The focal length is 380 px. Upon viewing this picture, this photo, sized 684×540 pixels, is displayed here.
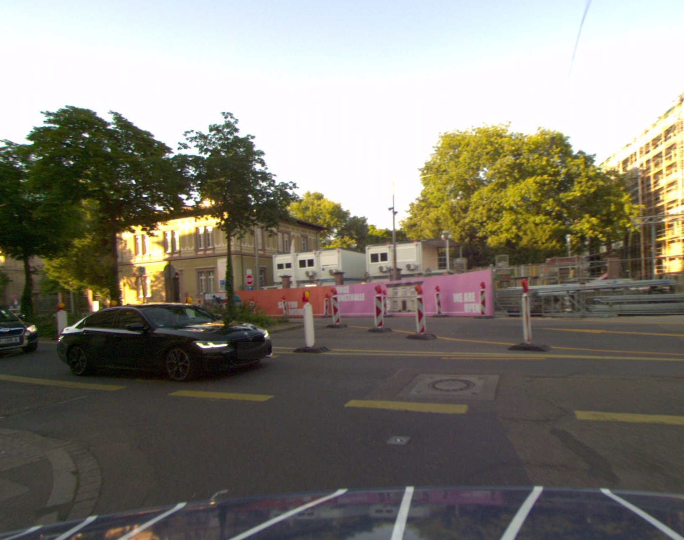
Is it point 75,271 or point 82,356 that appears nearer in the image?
point 82,356

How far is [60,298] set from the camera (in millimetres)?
55229

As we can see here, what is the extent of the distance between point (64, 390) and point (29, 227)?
1681 cm

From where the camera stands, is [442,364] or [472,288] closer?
[442,364]

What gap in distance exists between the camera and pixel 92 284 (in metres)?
47.9

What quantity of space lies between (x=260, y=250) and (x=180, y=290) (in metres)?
9.53

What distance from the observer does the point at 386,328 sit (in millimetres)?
13942

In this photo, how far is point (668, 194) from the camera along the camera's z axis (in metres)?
39.3

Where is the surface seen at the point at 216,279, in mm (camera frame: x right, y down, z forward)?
(-11685, 1075, 39902)

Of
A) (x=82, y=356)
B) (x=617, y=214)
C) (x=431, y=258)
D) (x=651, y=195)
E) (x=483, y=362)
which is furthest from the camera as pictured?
(x=651, y=195)

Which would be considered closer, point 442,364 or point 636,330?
point 442,364

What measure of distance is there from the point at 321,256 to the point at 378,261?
5.24 metres

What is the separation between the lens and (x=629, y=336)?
8.35 m

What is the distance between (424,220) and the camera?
4359cm

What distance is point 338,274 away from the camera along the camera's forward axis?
110 feet

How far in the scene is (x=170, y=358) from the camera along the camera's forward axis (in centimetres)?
740

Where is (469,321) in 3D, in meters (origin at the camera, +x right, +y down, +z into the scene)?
(5.26, 2.07, 14.76)

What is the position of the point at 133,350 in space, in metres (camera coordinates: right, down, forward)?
(-3.74, 1.54, 7.82)

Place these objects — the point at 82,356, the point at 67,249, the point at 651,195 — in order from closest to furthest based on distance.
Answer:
the point at 82,356 < the point at 67,249 < the point at 651,195

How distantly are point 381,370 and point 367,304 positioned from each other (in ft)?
48.5

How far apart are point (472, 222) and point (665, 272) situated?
1014 inches

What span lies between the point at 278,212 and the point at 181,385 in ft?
30.1

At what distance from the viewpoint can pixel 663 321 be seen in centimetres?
1032
